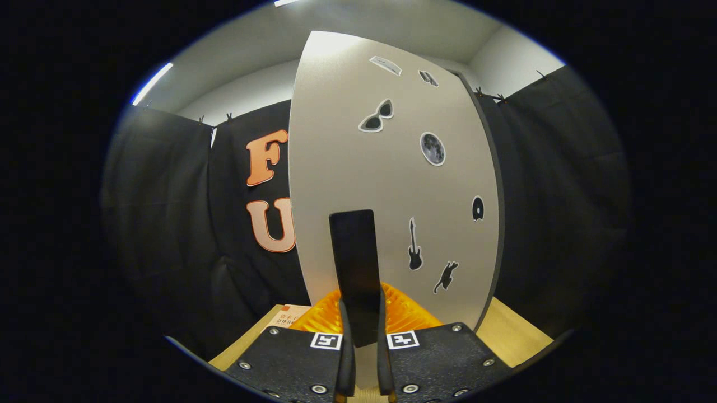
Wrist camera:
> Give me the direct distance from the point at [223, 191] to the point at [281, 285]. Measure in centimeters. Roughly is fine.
63 cm
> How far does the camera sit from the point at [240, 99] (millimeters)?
850 mm
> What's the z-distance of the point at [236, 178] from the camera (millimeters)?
758 mm
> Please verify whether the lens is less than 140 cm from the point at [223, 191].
yes
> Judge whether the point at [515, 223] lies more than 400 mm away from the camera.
yes
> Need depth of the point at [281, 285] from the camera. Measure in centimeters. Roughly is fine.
73 cm
